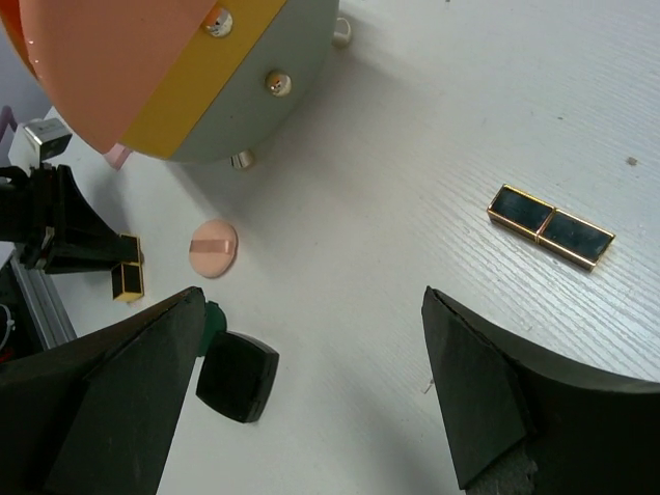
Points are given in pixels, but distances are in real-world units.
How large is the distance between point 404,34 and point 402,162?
12.6 cm

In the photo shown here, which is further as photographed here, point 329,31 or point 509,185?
point 329,31

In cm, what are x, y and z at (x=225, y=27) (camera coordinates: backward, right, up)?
(-28.4, -7.3, 15.4)

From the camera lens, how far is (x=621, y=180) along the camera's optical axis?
0.266m

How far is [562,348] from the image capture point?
0.259 m

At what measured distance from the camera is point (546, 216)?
262mm

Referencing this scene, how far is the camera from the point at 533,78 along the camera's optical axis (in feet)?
1.010

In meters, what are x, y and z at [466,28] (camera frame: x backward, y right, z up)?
(-0.344, 0.116, 0.186)

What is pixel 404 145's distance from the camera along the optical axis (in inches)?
13.63

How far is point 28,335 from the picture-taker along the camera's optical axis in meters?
0.529

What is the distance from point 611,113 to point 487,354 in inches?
10.66

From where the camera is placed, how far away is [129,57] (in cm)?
21.7

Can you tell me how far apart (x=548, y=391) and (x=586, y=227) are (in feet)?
0.739

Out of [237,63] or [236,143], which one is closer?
[237,63]

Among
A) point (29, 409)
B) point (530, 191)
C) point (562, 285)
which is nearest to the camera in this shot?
point (29, 409)

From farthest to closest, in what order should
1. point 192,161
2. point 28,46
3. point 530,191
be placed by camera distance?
1. point 192,161
2. point 530,191
3. point 28,46

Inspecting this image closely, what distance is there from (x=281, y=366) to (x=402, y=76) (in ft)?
0.911

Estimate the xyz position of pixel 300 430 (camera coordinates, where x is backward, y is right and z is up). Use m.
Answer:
(-0.330, -0.024, -0.150)

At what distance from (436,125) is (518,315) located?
165 millimetres

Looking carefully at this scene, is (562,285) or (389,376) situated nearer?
(562,285)

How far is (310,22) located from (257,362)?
0.950ft

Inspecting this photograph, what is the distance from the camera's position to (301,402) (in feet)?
1.100

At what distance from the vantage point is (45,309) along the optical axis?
0.535 meters
